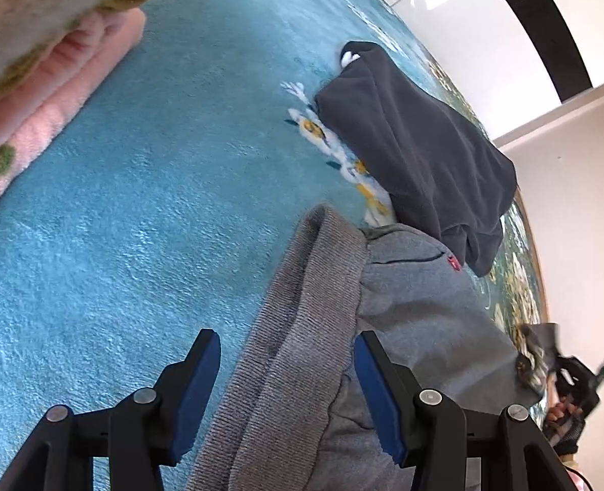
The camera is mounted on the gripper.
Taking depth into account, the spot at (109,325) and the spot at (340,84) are 292 millimetres apart.
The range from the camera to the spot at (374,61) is 311 millimetres.
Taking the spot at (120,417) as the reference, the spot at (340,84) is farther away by 228 millimetres.
